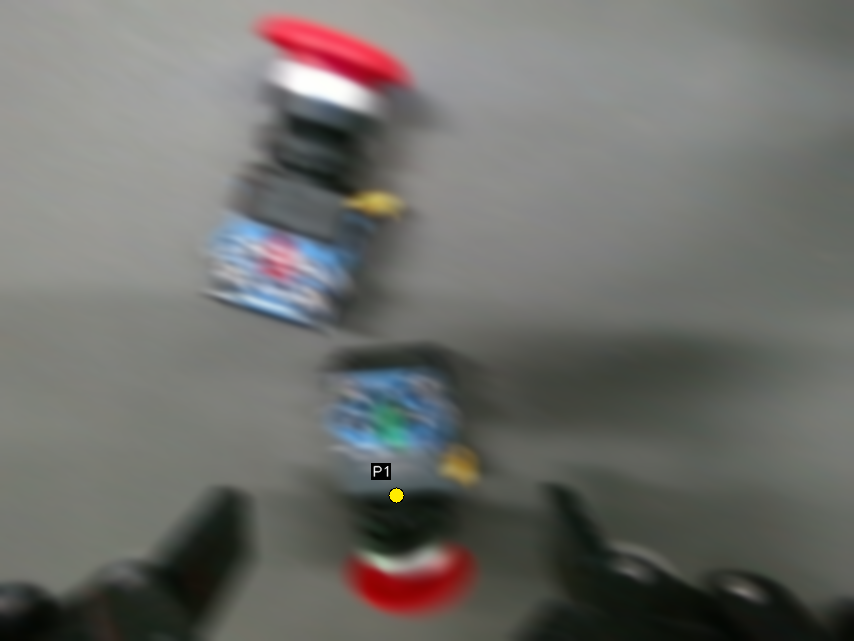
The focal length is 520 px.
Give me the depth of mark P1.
About 15.6 centimetres.
